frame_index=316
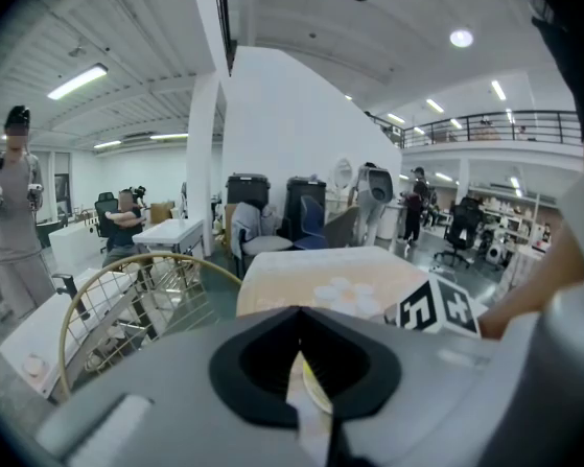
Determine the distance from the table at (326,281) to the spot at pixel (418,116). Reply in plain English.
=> About 31.5 feet, straight-line.
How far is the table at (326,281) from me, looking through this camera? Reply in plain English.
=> Depth: 1.5 feet.
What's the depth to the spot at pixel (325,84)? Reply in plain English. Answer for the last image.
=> It's 7.6 feet away.
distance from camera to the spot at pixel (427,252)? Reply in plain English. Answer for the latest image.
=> About 8.7 feet.
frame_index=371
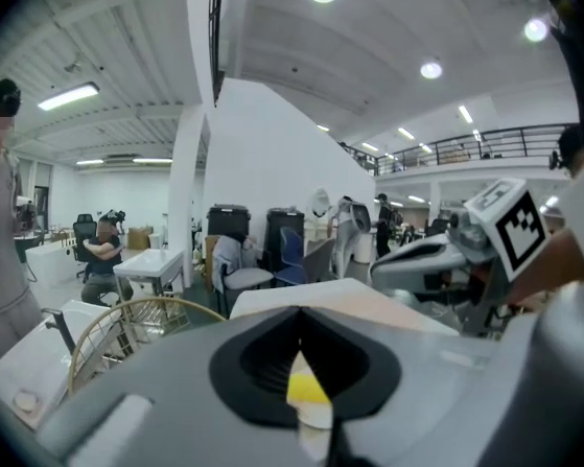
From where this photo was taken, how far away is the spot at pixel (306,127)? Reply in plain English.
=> About 9.6 feet from the camera.
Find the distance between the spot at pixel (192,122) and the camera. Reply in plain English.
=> Roughly 4.9 feet from the viewpoint.
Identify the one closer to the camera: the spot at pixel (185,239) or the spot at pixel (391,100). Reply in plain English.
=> The spot at pixel (185,239), it seems.
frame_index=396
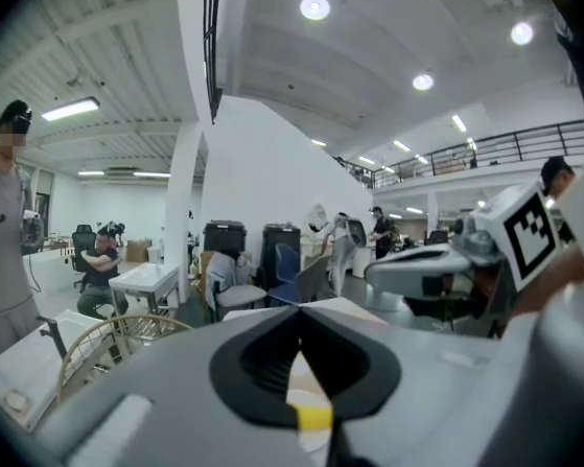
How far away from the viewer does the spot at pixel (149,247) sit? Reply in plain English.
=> It's roughly 12.5 feet from the lens.
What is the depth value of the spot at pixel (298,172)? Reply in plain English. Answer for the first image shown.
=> The depth is 9.0 feet.
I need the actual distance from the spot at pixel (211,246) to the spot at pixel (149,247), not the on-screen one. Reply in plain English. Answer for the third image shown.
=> 12.5 feet or so.
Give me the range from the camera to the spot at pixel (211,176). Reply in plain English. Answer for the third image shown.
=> Its depth is about 8.2 feet.
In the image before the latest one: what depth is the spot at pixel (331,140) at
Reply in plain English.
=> The depth is 10.5 feet.
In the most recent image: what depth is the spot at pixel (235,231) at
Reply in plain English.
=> It's roughly 6.6 feet from the lens.
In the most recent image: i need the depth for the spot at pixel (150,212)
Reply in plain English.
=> Its depth is about 13.0 feet.
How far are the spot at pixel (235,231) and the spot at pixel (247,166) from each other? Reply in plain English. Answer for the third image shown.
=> It comes to 4.5 feet.
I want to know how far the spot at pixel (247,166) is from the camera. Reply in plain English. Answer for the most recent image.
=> Depth: 8.9 feet.
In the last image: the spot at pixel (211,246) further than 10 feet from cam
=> No
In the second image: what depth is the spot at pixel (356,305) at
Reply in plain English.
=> I'd estimate 1.9 feet.
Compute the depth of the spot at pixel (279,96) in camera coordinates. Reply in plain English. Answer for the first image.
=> That's 7.3 feet.
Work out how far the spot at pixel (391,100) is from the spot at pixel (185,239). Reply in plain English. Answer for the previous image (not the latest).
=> Somewhere around 25.3 feet.
